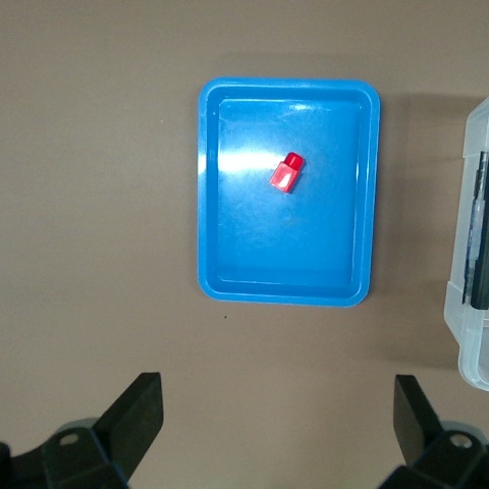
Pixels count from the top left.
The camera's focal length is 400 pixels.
Is the small bright red plastic block positioned less than 0.2 m from the arm's fingertips? no
